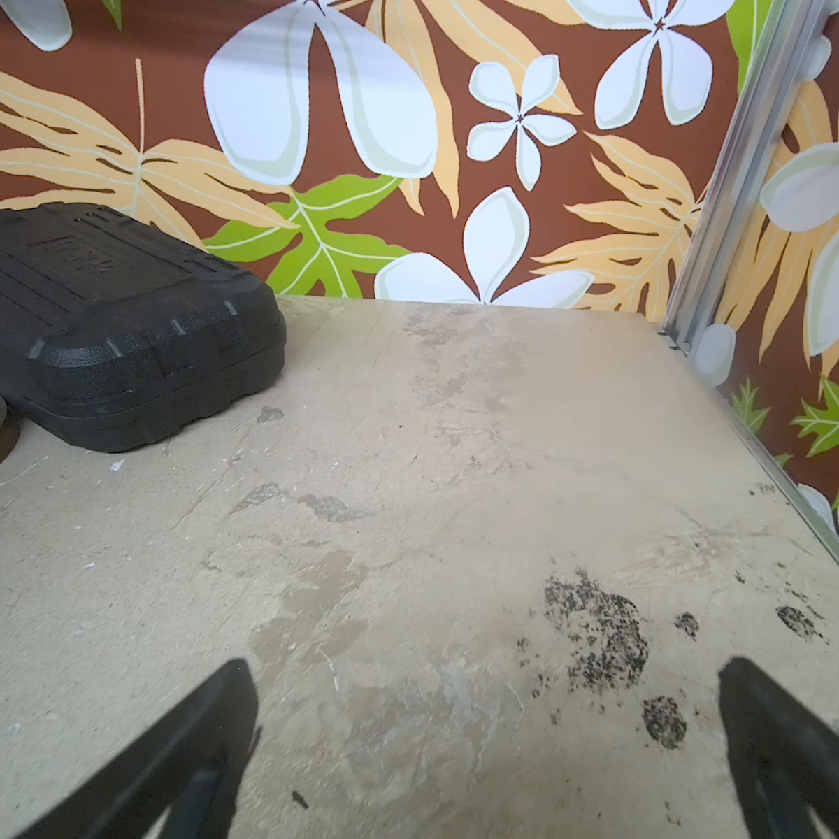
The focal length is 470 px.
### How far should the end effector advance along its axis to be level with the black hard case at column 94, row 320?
182mm.

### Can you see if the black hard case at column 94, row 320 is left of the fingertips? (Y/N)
Y

